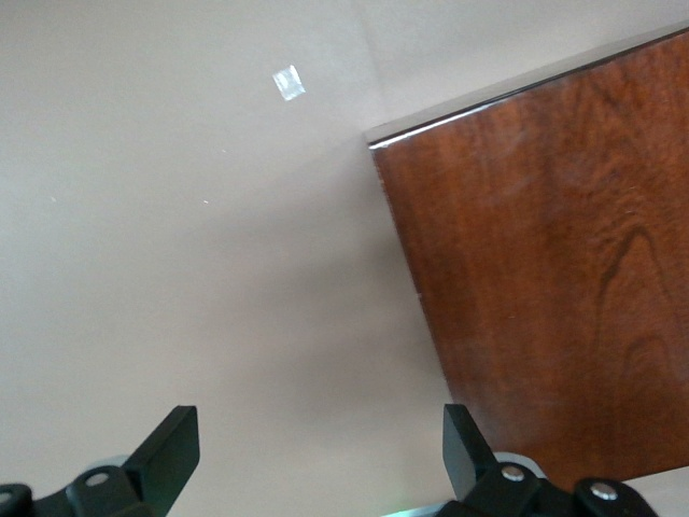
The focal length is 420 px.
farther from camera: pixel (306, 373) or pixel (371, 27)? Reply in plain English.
Farther: pixel (306, 373)

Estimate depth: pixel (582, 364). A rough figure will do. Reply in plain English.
Its depth is about 32 cm.

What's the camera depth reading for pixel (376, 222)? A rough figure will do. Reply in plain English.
Maybe 50 cm.

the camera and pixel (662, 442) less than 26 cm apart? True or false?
false

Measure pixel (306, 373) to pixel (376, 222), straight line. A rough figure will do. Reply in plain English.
I get 23 cm.

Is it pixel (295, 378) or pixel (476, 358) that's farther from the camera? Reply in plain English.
My answer is pixel (295, 378).

